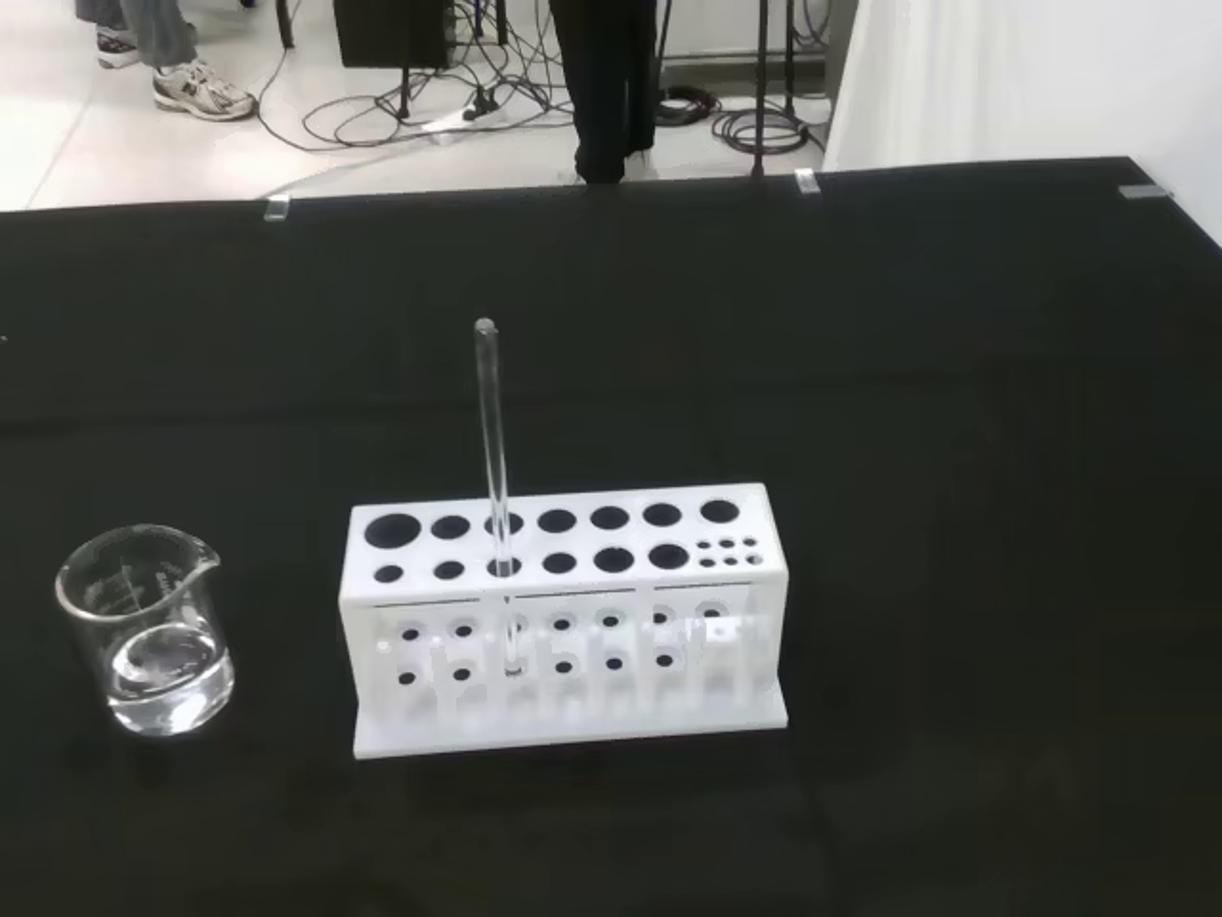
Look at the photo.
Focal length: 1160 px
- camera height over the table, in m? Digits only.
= 0.512
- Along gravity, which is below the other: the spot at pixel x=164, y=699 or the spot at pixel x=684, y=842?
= spot at pixel x=684, y=842
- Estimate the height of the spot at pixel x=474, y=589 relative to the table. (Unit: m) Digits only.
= 0.087
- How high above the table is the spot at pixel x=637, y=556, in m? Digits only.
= 0.087
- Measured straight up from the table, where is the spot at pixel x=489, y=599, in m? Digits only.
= 0.080
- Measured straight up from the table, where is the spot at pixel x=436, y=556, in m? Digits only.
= 0.088
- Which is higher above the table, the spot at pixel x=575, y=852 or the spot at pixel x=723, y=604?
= spot at pixel x=723, y=604
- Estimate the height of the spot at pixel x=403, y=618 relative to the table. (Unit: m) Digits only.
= 0.071
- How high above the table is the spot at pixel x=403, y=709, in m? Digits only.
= 0.019
